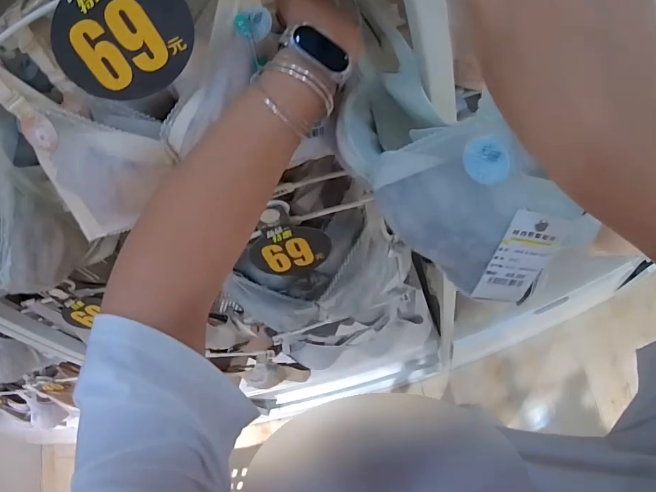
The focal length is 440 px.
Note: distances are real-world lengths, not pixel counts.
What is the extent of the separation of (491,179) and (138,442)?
25.6 cm

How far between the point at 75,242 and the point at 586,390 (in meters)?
1.548

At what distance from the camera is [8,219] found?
1.192 ft

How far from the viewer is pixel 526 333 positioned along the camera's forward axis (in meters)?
1.356

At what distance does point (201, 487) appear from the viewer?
0.855 ft

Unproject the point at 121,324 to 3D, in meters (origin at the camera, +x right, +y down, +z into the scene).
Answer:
(-0.126, 0.051, 0.246)

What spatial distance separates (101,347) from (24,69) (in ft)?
1.192

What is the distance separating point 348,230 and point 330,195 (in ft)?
0.271

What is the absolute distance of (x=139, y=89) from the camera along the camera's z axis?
0.273 meters

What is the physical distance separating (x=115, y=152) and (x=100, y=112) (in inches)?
2.93

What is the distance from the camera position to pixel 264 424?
1538mm

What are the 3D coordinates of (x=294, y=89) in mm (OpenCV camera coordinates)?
(-22, -108, 289)

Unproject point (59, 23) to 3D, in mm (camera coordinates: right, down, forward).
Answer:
(-170, -140, 213)

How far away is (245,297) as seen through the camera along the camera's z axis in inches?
22.40

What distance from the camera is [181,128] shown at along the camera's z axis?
311 millimetres

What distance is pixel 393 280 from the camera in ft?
2.269

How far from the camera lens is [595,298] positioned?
3.950 ft
